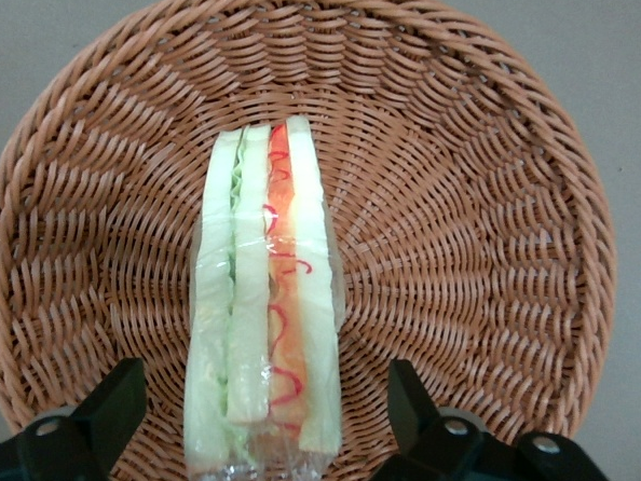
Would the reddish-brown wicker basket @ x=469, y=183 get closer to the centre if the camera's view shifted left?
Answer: no
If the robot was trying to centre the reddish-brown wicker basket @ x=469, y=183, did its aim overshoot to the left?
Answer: yes
